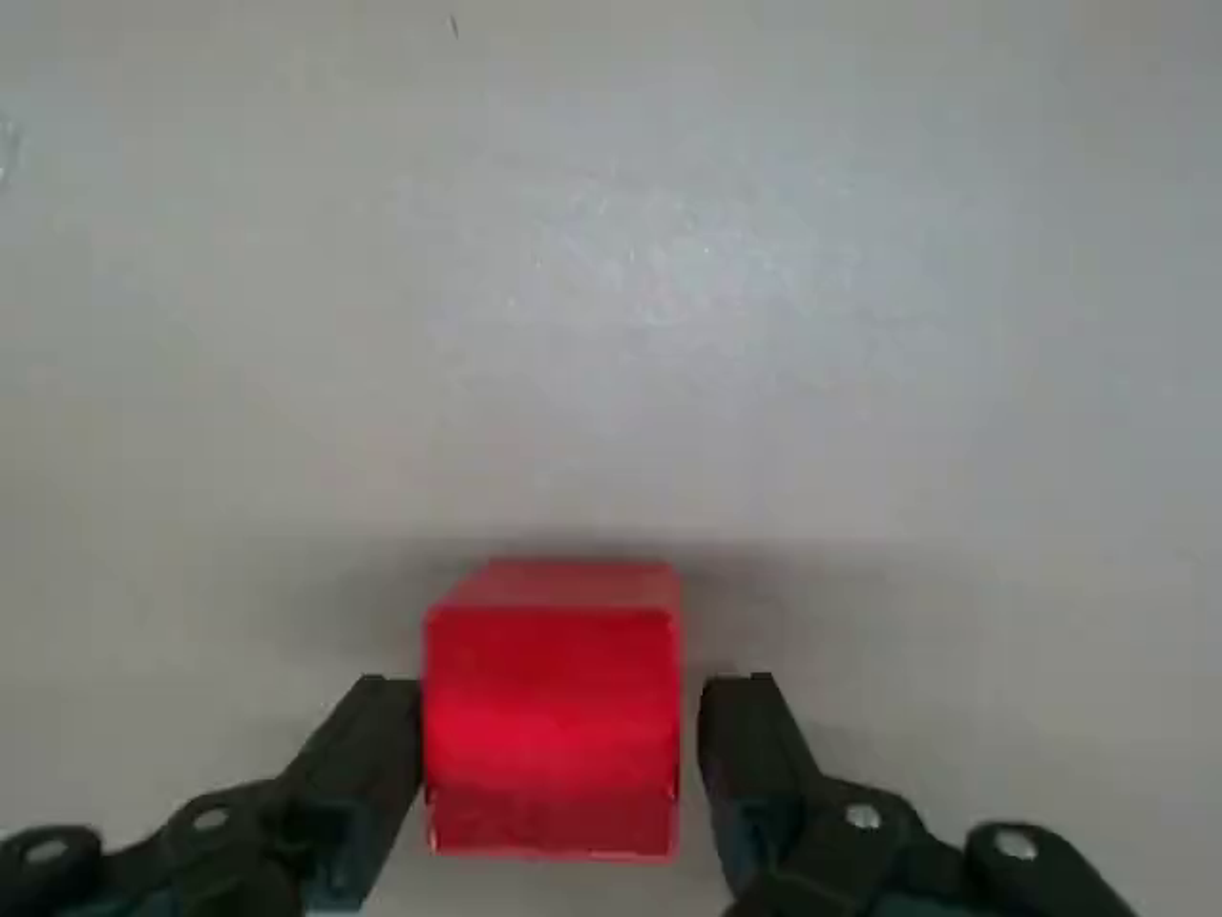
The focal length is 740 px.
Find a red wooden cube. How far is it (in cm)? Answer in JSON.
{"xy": [548, 654], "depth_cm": 13.2}
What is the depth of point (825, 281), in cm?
18.1
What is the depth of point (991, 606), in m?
0.182
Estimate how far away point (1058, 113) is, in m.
0.177
